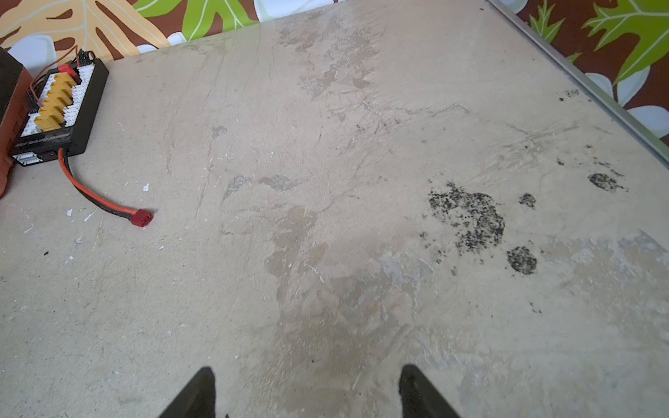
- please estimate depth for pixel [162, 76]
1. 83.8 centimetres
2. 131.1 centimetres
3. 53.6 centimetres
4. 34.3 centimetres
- 4
